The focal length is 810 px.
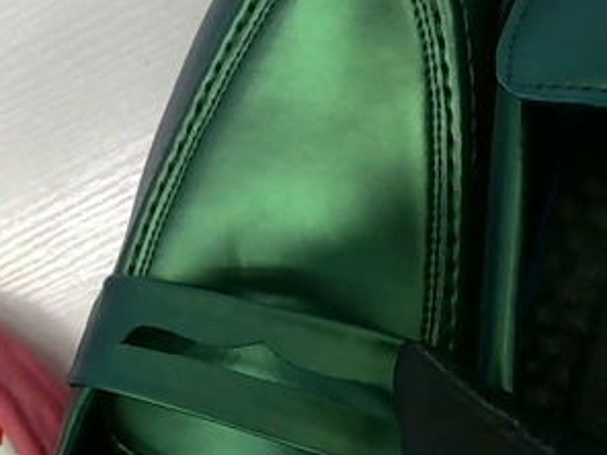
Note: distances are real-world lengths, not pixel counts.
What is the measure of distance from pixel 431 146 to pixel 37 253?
146 millimetres

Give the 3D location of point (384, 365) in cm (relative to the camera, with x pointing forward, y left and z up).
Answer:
(17.8, -1.7, -3.0)

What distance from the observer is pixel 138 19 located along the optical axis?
253 millimetres

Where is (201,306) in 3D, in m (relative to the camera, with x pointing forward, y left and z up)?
(0.191, 0.024, -0.019)

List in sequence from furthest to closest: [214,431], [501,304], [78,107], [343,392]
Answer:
[78,107] → [214,431] → [343,392] → [501,304]

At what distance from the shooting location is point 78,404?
0.201 meters

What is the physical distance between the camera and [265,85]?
0.195m

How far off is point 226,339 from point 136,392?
0.082ft

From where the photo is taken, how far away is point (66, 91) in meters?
0.261

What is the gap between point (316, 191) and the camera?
0.193 m

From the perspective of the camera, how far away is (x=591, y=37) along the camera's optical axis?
0.146 metres

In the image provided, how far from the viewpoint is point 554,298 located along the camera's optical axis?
197mm

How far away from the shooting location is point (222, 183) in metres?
0.200

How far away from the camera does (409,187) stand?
0.188 metres

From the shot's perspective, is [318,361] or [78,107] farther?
[78,107]

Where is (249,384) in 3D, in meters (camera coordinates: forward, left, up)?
(0.182, 0.012, -0.035)

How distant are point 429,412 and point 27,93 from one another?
7.43 inches

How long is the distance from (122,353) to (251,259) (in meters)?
0.039

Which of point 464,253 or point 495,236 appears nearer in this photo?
point 495,236

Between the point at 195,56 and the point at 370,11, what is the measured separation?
4.9 cm

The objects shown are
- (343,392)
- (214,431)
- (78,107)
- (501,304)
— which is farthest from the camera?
(78,107)

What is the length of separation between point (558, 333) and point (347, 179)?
0.061 m
